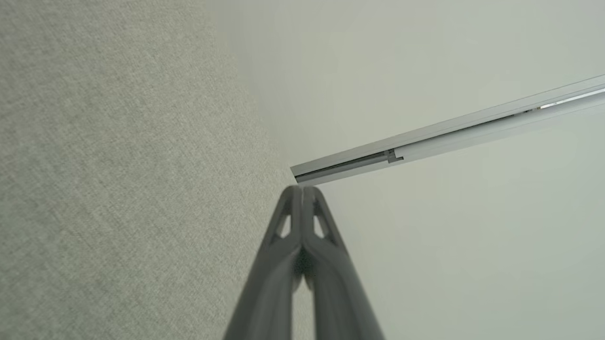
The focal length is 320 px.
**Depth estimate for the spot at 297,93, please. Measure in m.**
0.698 m

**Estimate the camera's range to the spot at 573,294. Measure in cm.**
83.0 cm

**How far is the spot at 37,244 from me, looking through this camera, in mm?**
137 mm

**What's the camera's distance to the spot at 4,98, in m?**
0.141 m

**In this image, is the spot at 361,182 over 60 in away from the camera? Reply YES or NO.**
NO

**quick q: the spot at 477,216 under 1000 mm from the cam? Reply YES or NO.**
YES

